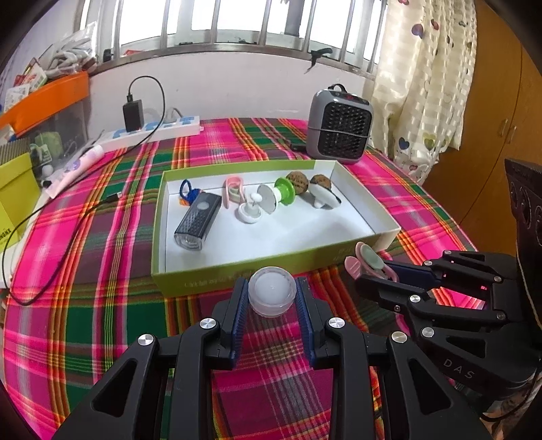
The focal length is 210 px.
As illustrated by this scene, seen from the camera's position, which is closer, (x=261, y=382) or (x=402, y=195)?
(x=261, y=382)

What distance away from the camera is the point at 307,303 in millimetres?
92

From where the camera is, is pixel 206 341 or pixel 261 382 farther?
pixel 261 382

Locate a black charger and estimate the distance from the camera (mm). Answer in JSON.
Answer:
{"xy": [132, 113], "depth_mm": 315}

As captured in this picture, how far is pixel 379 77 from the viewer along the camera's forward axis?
504 mm

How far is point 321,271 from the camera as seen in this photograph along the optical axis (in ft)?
0.616

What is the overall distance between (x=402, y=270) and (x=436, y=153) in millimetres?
922

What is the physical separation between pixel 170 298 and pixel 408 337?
0.164 metres

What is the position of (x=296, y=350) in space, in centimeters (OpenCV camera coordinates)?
(1.9, 9.0, 13.6)

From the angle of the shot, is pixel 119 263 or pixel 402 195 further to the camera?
pixel 402 195

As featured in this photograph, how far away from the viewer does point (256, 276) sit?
0.373 feet

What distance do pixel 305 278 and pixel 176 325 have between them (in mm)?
105

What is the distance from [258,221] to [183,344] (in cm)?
17.0

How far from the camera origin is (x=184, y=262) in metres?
0.175

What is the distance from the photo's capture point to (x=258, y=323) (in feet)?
0.489

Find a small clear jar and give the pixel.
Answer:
(273,288)

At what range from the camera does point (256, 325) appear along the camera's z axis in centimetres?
14.8

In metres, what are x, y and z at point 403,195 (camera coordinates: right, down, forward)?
(0.244, -0.063, 0.324)

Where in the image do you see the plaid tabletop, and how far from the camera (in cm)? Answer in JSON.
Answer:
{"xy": [102, 321], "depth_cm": 12.1}

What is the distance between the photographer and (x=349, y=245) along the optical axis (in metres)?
0.177
